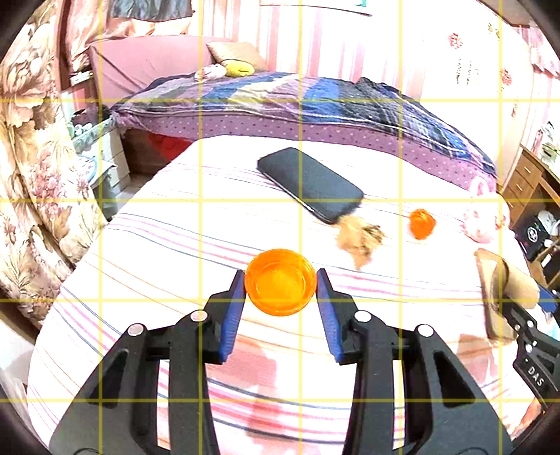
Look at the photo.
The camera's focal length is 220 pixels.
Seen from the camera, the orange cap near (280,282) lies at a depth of eleven centimetres.
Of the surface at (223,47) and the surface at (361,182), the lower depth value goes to the surface at (361,182).
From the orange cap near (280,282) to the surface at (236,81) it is one hundred forty centimetres.
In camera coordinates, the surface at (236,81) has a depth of one hundred thirteen centimetres.
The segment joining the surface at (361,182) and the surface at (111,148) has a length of one hundred thirty-two centimetres.
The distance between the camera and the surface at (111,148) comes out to ninety-two centimetres.
